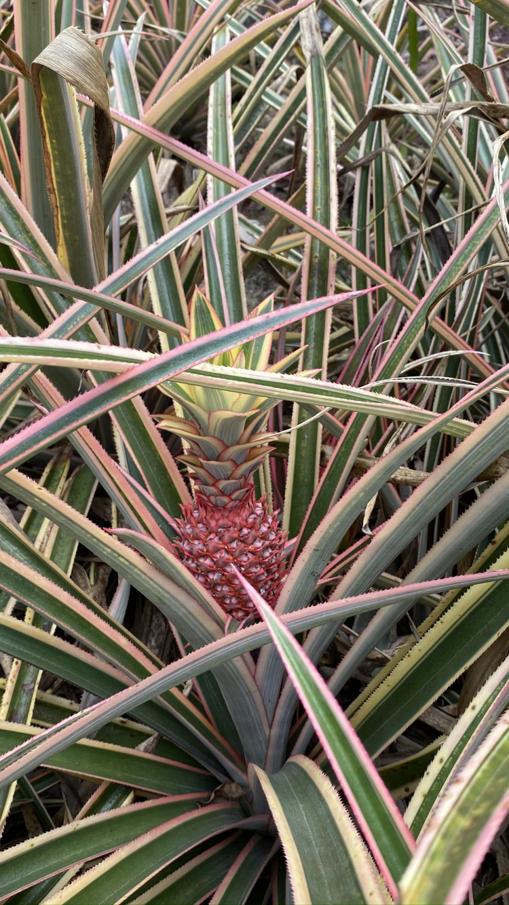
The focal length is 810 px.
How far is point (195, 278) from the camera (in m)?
0.98
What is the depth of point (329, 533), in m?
0.55
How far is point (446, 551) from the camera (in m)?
0.57
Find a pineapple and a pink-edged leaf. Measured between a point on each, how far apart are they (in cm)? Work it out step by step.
Pineapple: pixel (227, 475), depth ≈ 57.1 cm
Pink-edged leaf: pixel (315, 230), depth ≈ 68.5 cm
Difference across the image ≈ 21.5 cm
Depth difference = 68.5 - 57.1 = 11.4 cm
Straight-line distance = sqrt(difference across the image^2 + depth difference^2) = sqrt(21.5^2 + 11.4^2) = 24.3 cm
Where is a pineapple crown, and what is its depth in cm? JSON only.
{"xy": [224, 412], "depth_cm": 51.8}
